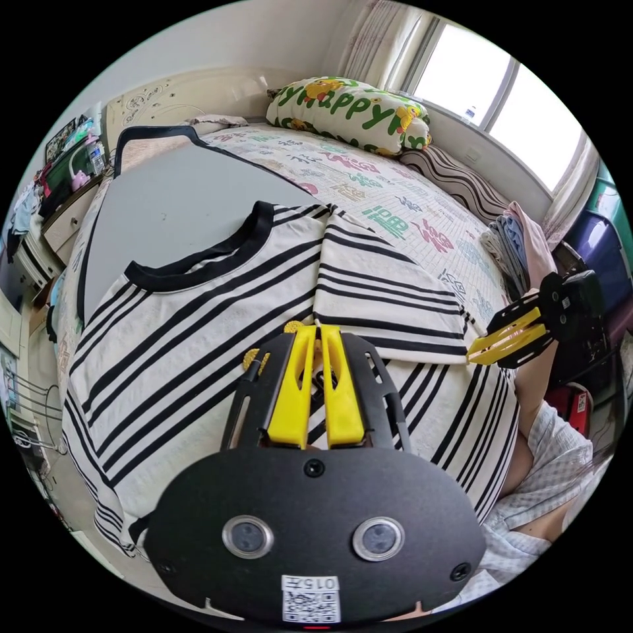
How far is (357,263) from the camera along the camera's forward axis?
0.24 meters

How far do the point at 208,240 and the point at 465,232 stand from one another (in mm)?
765

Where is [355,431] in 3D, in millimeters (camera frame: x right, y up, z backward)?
(13, -40, -62)

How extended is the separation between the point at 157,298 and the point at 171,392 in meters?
0.11

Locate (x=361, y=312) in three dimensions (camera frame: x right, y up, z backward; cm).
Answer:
(4.4, 1.1, -20.2)

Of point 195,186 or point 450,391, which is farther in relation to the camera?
point 195,186

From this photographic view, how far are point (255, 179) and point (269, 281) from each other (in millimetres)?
321

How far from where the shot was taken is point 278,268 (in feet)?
0.70

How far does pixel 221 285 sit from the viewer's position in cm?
18.5

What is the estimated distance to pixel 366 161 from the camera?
62.0 cm

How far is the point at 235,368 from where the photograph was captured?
15.2cm

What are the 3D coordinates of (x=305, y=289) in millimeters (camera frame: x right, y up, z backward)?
(-18, 37, -206)

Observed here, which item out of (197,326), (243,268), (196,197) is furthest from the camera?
(196,197)

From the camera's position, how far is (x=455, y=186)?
0.73m

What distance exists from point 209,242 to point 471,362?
0.41 metres

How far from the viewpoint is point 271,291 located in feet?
0.64

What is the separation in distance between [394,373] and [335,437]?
0.14 meters

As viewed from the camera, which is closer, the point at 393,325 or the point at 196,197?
the point at 393,325

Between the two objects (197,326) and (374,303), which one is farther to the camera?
(374,303)

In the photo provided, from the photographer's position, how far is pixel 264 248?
0.22 m

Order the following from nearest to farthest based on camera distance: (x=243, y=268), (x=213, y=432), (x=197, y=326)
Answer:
(x=213, y=432), (x=197, y=326), (x=243, y=268)

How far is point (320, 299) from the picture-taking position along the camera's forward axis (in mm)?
198

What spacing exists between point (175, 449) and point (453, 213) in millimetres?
966
